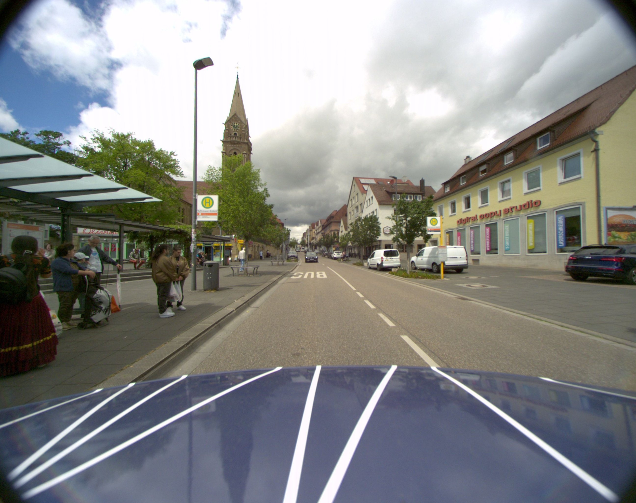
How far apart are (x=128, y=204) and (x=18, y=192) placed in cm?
130

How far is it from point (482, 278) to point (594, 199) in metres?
7.33

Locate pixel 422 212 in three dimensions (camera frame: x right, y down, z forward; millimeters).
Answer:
(5846, -2339, 12595)

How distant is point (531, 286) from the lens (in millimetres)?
9443

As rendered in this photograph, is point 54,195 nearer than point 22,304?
No

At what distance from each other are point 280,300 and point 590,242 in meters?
17.0

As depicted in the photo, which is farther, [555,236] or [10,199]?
[555,236]

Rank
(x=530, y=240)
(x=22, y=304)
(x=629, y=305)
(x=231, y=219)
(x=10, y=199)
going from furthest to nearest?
1. (x=530, y=240)
2. (x=231, y=219)
3. (x=629, y=305)
4. (x=10, y=199)
5. (x=22, y=304)

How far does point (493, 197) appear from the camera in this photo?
18491 mm

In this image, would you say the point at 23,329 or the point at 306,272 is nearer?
the point at 23,329

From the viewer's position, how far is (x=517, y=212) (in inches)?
646

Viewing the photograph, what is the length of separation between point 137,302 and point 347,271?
45.9 feet

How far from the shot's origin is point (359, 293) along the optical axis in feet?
28.2

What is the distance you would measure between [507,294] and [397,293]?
3.83 metres

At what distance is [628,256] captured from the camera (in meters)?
8.45

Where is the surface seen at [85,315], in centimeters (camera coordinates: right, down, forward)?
(-408, 107, 389)

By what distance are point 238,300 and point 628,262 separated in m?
14.2

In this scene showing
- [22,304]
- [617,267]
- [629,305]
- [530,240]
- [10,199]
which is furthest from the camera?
[530,240]

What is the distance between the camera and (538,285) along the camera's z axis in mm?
9447

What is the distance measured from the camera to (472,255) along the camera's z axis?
20.9m

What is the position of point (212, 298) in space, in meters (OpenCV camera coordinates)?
(-3.52, 1.46, 7.33)

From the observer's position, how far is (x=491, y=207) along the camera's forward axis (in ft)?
61.5

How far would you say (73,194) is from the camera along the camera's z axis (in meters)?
3.61
